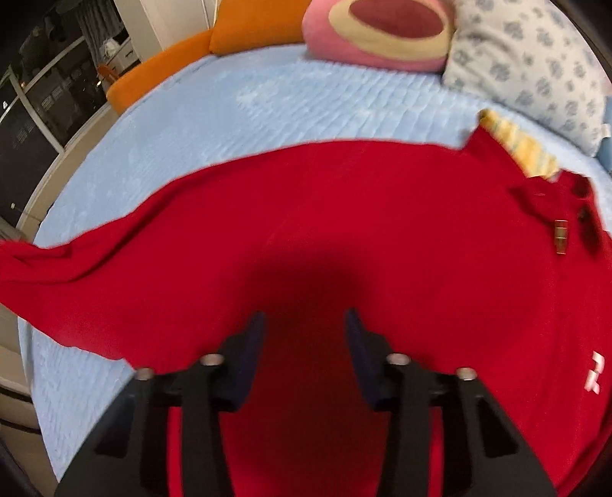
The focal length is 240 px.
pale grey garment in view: nope
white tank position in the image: not found
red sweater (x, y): (x=344, y=229)
